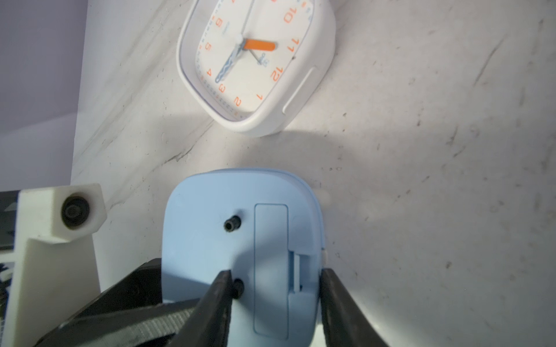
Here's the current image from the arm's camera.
**Give me the range from the camera to the spot at pixel (445, 181). I need it in inches. Just the number.**
3.7

**the depth at the spot at pixel (287, 275)? I need it in inches. Just the number.**
3.5

**Depth to the spot at pixel (133, 232), please. I need it in inches. Just the number.**
9.8

**Find the distance between the spot at pixel (403, 280) and the camera. I need it in inches. Just the number.**
4.0

